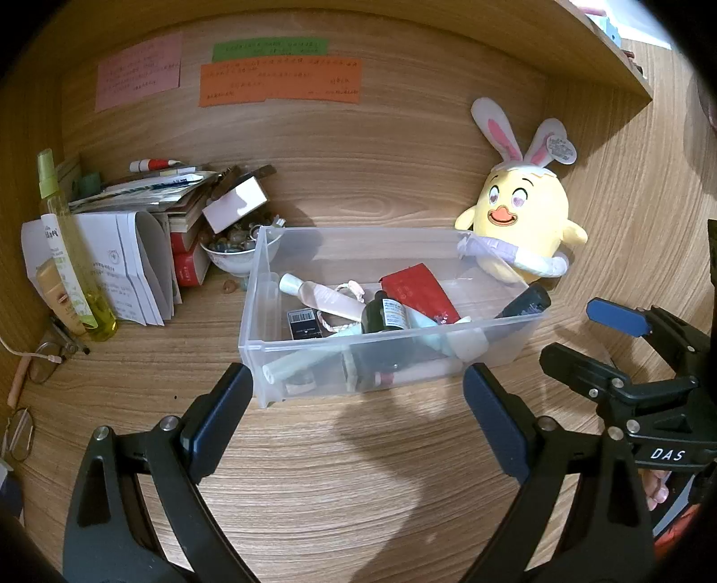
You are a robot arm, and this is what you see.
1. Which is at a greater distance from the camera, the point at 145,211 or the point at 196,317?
point at 196,317
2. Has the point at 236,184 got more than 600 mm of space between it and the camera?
No
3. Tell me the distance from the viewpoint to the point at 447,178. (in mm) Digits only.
392
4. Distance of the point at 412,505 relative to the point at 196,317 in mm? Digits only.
277
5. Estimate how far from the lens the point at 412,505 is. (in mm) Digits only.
144
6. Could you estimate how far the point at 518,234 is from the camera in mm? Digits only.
307
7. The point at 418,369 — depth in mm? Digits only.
213
